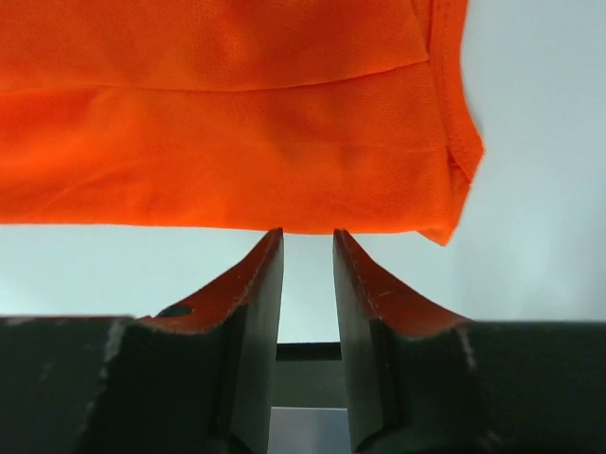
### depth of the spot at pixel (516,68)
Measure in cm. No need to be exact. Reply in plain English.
In camera coordinates, the spot at pixel (516,68) has a depth of 16 centimeters.

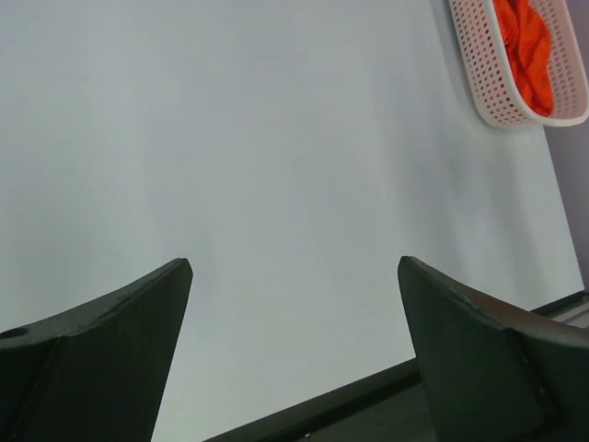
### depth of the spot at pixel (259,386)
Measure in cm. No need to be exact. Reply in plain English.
In camera coordinates, the spot at pixel (259,386) has a depth of 39 centimeters.

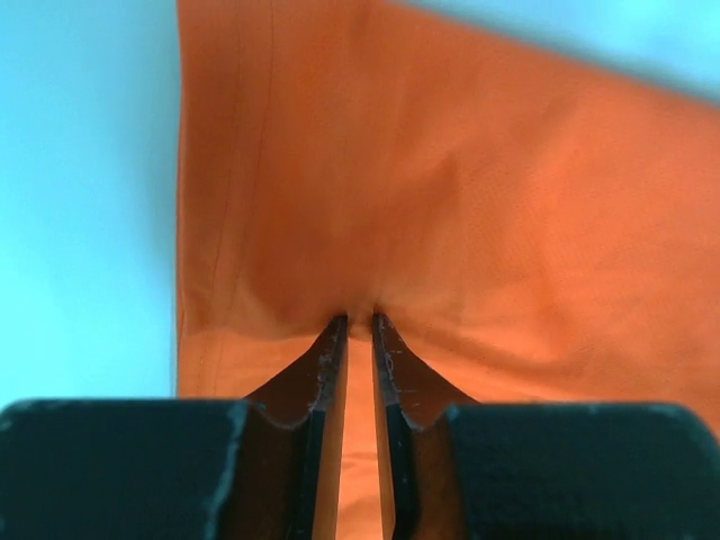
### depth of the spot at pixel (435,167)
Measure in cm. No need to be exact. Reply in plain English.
In camera coordinates, the spot at pixel (435,167) has a depth of 12 centimeters.

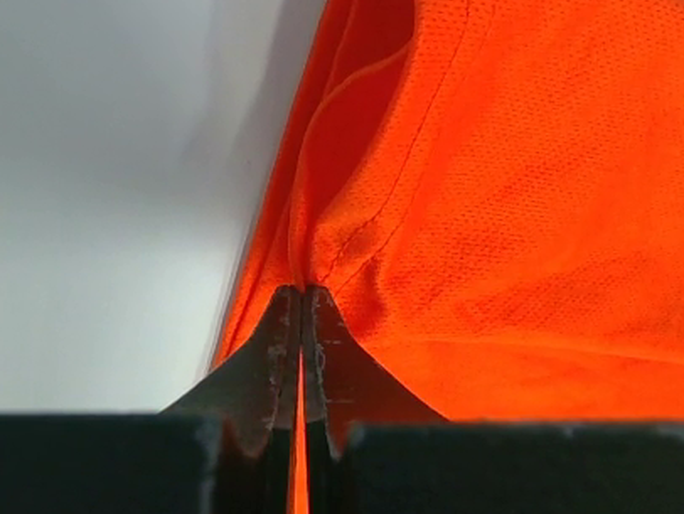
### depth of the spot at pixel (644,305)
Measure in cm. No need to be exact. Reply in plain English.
In camera coordinates, the spot at pixel (644,305) has a depth of 21 centimeters.

